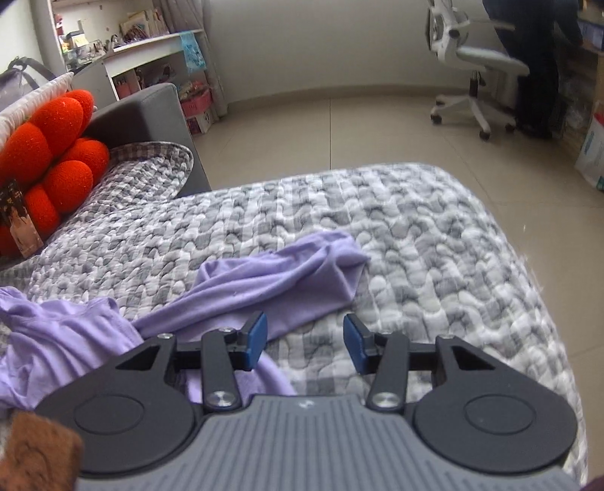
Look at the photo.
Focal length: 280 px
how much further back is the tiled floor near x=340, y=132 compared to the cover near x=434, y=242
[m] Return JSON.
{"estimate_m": 1.050}

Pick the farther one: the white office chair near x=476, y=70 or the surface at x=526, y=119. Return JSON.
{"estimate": "surface at x=526, y=119"}

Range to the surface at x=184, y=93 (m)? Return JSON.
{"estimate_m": 1.398}

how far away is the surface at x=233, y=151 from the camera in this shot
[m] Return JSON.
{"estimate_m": 1.294}

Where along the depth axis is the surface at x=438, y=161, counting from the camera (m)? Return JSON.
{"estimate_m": 0.971}

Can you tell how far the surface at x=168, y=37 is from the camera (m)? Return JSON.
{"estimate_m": 0.945}

